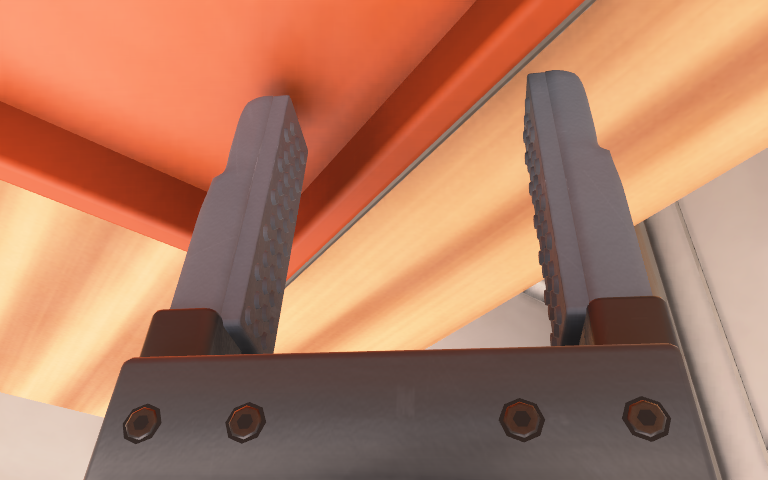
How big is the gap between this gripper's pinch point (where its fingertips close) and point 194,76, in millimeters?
48

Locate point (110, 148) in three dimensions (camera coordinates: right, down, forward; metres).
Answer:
(-0.069, -0.023, 0.149)

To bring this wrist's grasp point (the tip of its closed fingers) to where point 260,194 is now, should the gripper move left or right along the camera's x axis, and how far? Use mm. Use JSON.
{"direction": "left", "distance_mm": 28}

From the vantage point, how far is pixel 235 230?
10.1 centimetres

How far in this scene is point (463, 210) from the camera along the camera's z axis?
0.674 ft

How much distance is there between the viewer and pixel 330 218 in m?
0.143

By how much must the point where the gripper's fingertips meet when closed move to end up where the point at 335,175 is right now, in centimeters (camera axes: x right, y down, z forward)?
(-1.7, 1.1, 1.5)

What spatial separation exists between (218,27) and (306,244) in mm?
55

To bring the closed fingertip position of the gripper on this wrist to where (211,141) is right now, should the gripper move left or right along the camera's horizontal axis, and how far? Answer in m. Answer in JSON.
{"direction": "left", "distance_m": 0.048}

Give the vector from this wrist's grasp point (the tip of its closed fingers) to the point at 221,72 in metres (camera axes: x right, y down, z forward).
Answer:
(-0.041, -0.010, 0.002)

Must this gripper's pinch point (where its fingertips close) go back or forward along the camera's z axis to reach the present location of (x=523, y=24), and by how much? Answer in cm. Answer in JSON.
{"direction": "back", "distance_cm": 2.7}

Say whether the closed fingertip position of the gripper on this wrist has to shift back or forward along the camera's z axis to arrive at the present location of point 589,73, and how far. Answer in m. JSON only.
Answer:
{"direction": "forward", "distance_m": 0.032}

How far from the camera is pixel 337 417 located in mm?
68

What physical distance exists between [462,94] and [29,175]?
9.9 centimetres

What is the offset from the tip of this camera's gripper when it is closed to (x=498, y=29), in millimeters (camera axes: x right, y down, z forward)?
(14, -9, -25)

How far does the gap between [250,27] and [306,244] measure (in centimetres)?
5.4

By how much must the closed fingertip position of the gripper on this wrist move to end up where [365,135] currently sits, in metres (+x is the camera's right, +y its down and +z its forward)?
(-0.010, 0.003, 0.009)

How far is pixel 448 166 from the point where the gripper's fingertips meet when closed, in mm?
63

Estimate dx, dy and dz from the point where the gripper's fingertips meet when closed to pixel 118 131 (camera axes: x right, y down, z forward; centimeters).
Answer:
(-7.0, 0.1, 1.7)

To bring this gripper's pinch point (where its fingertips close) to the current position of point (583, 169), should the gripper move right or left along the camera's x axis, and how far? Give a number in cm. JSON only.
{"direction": "right", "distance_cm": 2.8}
